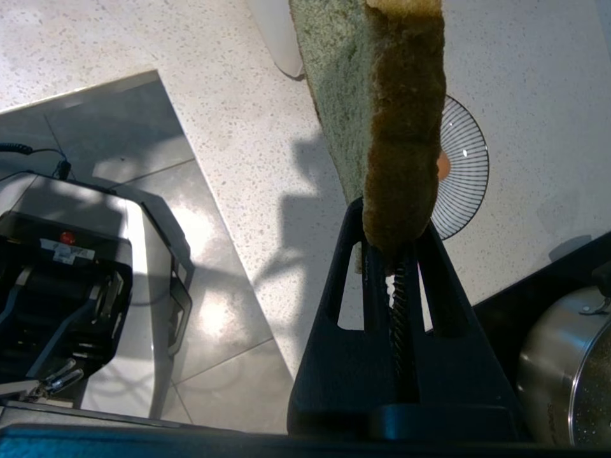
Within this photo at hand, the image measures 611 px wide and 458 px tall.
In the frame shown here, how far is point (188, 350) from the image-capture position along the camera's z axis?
1.187 metres

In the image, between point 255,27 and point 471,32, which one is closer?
point 255,27

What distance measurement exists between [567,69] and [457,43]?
17.3cm

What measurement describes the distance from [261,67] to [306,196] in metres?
0.149

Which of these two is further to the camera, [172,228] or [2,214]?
[172,228]

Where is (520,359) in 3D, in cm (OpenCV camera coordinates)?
(28.7, 17.4, 52.0)

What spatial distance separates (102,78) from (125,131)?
804 millimetres

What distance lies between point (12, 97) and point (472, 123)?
0.481 m

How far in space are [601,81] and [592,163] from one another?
0.386 feet

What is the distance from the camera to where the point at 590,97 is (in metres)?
0.547

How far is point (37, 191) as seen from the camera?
3.492ft

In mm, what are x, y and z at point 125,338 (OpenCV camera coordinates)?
(-425, 260, 1021)

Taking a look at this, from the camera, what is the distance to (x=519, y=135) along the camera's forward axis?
1.732 feet

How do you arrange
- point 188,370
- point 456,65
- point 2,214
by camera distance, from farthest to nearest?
point 188,370 → point 2,214 → point 456,65

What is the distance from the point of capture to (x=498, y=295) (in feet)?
1.728

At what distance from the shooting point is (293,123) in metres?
0.464

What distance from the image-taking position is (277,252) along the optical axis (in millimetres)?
466

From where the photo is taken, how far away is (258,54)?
1.496ft

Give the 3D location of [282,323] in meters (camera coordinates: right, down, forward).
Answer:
(-0.025, 0.108, 0.473)

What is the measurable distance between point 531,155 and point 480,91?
0.375 ft

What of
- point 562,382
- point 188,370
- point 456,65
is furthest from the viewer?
point 188,370

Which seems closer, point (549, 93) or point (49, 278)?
point (549, 93)

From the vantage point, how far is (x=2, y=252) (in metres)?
1.037
